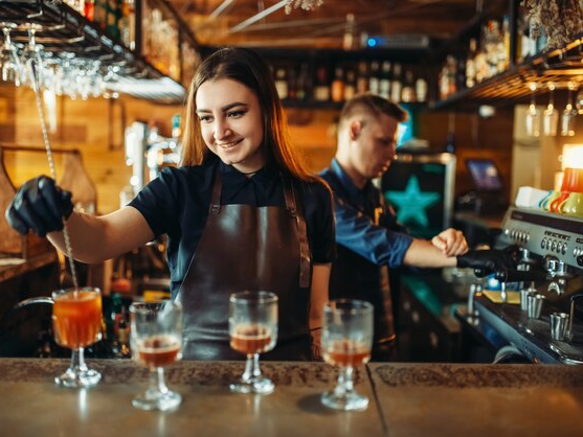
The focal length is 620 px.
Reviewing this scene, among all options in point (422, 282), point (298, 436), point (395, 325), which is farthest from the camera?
point (422, 282)

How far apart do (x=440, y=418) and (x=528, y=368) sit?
0.37 metres

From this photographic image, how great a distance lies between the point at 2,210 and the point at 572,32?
89.0 inches

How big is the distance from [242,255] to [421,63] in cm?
436

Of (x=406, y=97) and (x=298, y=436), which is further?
(x=406, y=97)

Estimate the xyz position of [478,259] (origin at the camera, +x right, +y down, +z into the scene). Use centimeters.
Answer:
(64, 14, 210)

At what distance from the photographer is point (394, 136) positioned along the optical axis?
276 cm

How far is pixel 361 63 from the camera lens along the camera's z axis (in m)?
5.55

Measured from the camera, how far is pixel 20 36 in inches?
102

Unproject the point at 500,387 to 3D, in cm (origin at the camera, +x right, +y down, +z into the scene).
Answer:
(41, 33, 122)

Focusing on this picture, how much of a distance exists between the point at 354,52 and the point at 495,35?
1596mm

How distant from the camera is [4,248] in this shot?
2593 mm

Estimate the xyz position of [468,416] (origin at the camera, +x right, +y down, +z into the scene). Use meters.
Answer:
(0.31, 0.35, 1.08)

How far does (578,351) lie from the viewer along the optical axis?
5.66 feet

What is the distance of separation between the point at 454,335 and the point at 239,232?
1.66m

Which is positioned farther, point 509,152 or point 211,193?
point 509,152

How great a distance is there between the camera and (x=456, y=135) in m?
5.67

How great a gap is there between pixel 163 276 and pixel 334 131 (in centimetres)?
225

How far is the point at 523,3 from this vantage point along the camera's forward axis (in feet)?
7.10

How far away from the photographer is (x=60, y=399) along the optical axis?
43.9 inches

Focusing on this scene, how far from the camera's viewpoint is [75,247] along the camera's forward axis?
144cm

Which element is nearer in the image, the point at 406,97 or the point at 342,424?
the point at 342,424

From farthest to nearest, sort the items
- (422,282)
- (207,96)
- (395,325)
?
(422,282), (395,325), (207,96)
